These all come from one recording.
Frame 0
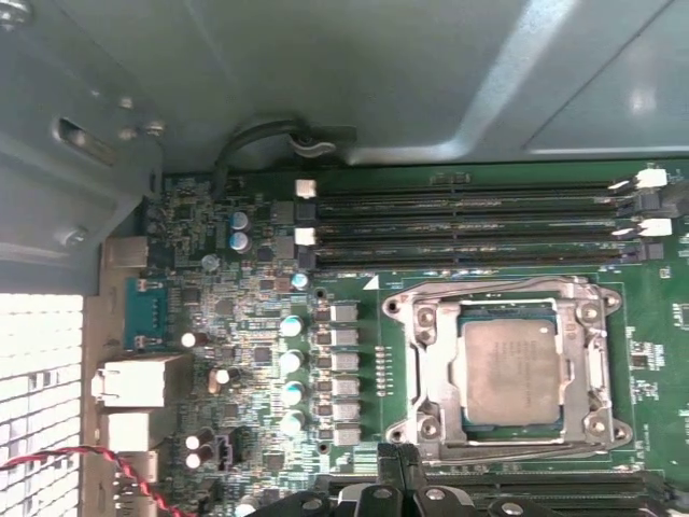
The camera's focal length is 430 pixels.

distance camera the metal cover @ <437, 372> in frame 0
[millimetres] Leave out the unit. 178
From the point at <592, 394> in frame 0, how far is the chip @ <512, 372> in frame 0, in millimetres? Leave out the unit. 35
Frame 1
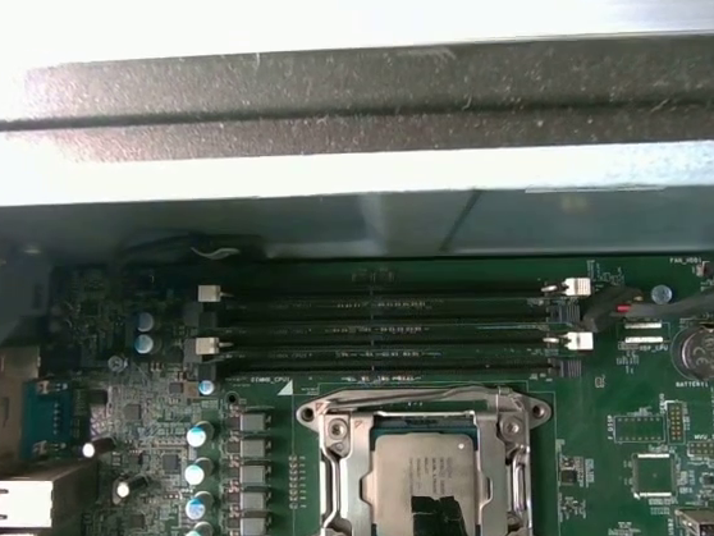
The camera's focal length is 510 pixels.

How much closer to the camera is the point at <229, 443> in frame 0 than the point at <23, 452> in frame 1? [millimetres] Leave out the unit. 31
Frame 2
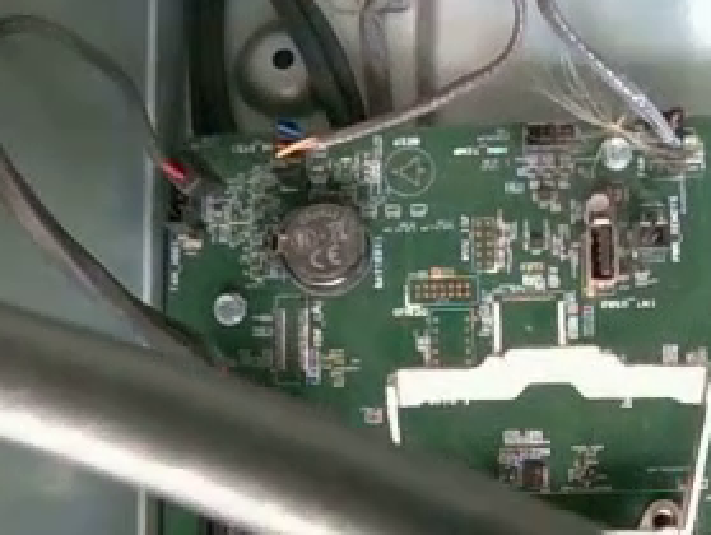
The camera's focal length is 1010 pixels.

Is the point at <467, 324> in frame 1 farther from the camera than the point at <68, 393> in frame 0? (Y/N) Y
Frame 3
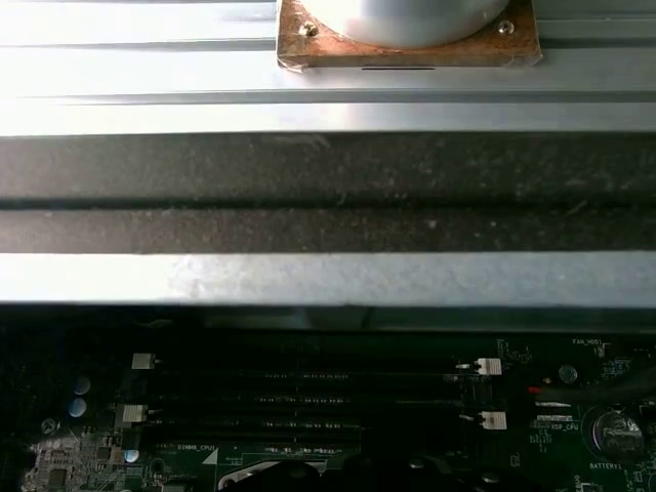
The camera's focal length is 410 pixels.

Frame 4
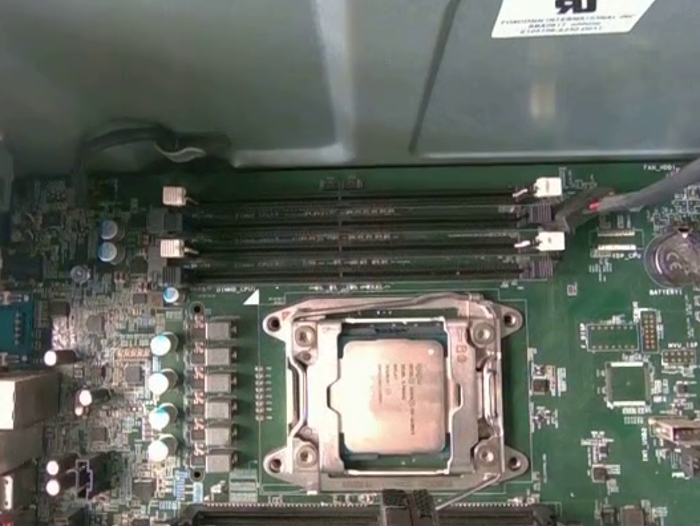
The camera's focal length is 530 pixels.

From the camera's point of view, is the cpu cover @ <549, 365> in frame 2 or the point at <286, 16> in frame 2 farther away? point at <286, 16> in frame 2
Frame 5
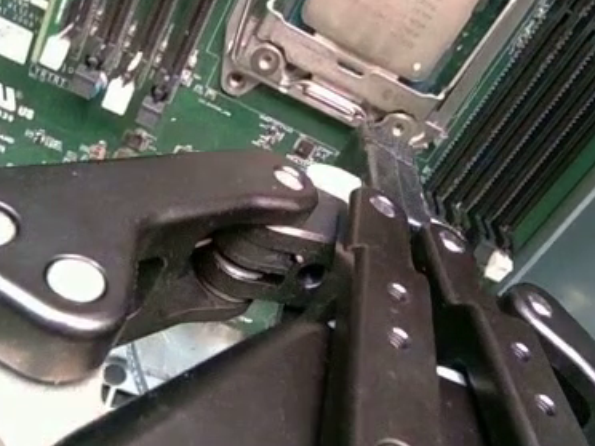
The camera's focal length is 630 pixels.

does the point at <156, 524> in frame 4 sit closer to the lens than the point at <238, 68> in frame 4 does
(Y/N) N
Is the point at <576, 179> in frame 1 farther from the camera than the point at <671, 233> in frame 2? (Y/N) N
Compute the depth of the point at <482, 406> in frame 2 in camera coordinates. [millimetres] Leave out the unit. 235
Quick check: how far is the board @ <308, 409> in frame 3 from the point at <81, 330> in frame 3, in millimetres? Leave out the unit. 113
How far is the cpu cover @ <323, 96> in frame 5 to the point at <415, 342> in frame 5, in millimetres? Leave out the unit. 121
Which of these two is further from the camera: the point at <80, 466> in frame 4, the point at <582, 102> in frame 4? point at <80, 466> in frame 4
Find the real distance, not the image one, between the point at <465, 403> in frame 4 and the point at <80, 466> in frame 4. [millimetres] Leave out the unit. 150
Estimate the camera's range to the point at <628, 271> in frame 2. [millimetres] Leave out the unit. 237
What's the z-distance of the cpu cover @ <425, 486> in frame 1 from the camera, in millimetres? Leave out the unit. 193
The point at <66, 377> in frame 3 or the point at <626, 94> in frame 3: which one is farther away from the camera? point at <626, 94> in frame 3
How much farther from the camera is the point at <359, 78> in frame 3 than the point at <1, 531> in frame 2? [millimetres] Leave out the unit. 74
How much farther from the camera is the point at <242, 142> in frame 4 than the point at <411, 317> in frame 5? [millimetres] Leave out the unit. 111
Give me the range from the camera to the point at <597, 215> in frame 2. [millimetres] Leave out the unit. 230
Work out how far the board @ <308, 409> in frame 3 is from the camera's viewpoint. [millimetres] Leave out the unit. 174
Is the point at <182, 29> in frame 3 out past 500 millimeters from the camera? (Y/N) N
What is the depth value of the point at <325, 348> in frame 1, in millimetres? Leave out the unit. 208
